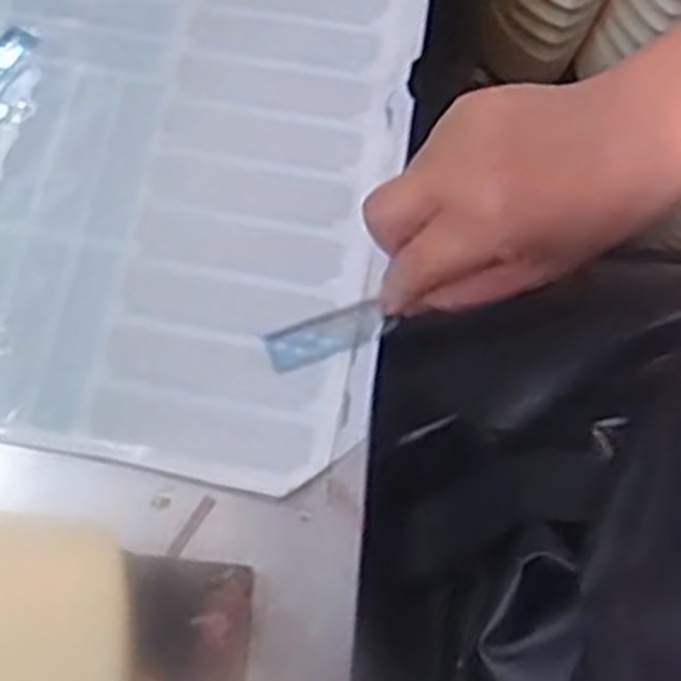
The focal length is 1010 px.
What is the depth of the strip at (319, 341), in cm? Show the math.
Endpoints: (267, 358), (389, 315)
Physical span ≈ 5.7 cm
Span in the image = √((389 − 267)² + (358 − 315)²) = 129 px
Depth = focal length × physical span ÷ span in the image = 1010 × 5.7 ÷ 129 = 44.6 cm
